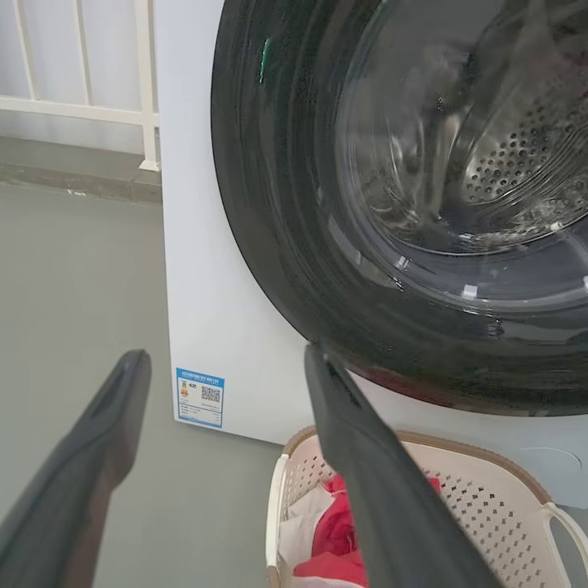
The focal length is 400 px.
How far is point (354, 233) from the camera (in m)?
0.359
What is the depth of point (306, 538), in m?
0.412
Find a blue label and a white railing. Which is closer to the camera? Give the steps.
Blue label: at (200, 395), depth ≈ 52.2 cm
White railing: at (11, 103), depth ≈ 106.3 cm
Comparison: 52.2 < 106.3
Closer to the camera: blue label
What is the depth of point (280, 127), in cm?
30.3
